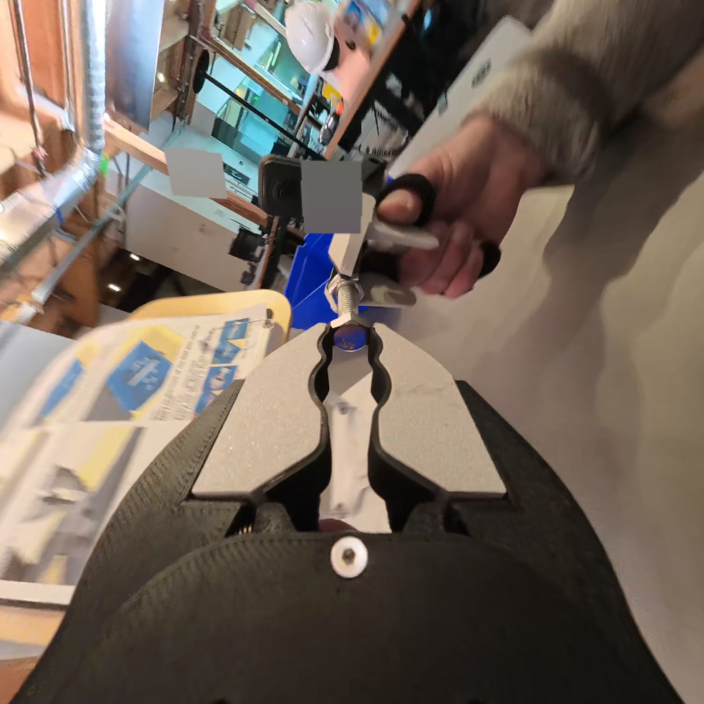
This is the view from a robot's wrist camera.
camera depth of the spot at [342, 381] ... 51.2 centimeters
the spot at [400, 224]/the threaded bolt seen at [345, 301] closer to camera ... the threaded bolt seen at [345, 301]
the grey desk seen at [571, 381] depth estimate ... 21.6 centimeters
